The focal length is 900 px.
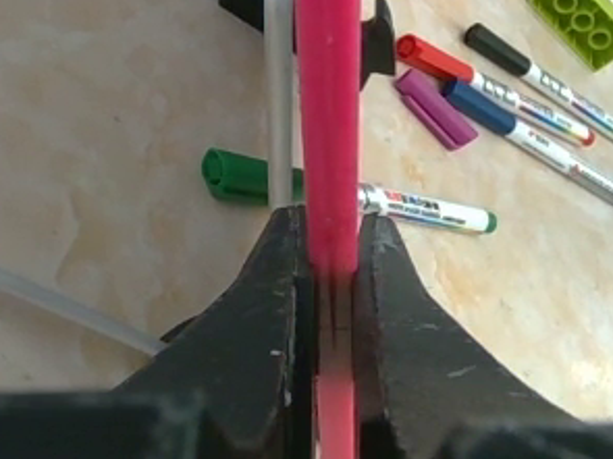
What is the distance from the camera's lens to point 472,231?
1.192ft

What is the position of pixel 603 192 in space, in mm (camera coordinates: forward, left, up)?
(459, -153, 20)

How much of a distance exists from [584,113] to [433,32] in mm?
116

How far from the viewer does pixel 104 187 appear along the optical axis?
0.256 m

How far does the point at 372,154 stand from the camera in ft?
1.146

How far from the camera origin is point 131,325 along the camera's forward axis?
242 mm

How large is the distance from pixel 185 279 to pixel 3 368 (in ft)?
0.202

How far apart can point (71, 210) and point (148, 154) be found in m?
0.036

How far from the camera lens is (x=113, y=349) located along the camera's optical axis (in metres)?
0.235

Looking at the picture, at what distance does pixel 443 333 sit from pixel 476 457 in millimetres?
58

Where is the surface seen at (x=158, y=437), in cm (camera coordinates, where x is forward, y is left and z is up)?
(4.0, 0.6, -0.9)

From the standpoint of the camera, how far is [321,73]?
9.2 cm

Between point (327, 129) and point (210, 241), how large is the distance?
0.179 metres

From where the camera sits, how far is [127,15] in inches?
11.54

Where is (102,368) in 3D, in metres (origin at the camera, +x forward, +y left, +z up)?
(0.231, 0.051, -0.034)

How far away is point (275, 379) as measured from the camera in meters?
0.085

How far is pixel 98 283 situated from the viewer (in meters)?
0.241
